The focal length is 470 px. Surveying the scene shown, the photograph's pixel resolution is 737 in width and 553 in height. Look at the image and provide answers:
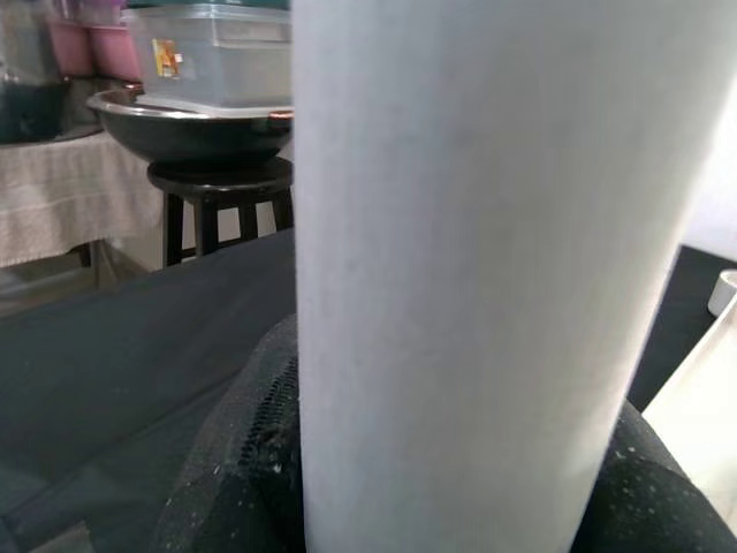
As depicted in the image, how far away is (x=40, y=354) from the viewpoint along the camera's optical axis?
0.939 ft

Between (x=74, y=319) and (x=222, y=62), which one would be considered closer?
(x=74, y=319)

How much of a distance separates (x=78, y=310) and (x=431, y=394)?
345mm

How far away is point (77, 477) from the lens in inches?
8.45

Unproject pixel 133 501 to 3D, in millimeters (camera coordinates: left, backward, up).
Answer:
(103, -206, -102)

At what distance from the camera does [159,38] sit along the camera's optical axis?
68.3 cm

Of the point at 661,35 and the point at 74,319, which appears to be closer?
the point at 661,35

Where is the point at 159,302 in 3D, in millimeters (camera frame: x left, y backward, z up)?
(152, -343, -23)

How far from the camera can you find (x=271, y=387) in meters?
0.066

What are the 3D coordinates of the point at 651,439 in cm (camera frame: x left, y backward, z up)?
(-3.9, -6.3, -2.3)

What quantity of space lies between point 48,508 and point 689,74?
10.16 inches

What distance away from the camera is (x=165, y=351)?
0.296m

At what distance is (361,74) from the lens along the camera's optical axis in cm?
4.1

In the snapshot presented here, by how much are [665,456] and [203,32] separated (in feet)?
2.289

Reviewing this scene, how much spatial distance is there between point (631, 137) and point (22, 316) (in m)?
0.379

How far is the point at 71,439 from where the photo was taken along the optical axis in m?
0.234

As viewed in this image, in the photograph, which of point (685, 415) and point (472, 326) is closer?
point (472, 326)

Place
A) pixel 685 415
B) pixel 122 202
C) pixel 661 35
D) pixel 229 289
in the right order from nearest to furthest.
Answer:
pixel 661 35 → pixel 685 415 → pixel 229 289 → pixel 122 202

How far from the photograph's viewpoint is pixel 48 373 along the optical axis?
0.894 ft

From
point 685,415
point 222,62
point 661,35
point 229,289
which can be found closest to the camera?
point 661,35

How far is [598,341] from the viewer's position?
51 mm

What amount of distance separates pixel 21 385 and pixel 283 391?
274 millimetres

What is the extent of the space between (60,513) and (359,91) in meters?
0.236
